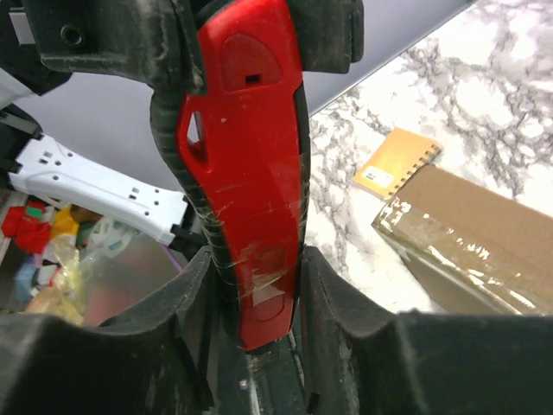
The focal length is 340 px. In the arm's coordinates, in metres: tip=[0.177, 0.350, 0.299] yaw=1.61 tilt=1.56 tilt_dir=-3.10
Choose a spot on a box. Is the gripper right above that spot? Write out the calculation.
Box: at (475, 246)
Going straight down, the gripper lands at: (418, 382)
Offset right in the image: about 0.085 m
Offset up in the image: about 0.031 m
Image right, in the arm's axes = (cos(yaw), sin(yaw)) = (cos(1.61), sin(1.61)) = (-0.039, 0.999)
Image up, in the arm's axes = (-sin(yaw), cos(yaw)) = (-0.999, -0.039)
Move = offset right * image right + offset up * image up = 0.085 * (-0.039, 0.999) + 0.031 * (-0.999, -0.039) = (-0.034, 0.084) m
Goal = tip + move = (0.177, 0.350) + (-0.034, 0.084) = (0.143, 0.434) m
Length of the move = sqrt((-0.034)^2 + 0.084^2) = 0.091 m
Lined up (within 0.02 m)? 0.091 >= 0.02, so no
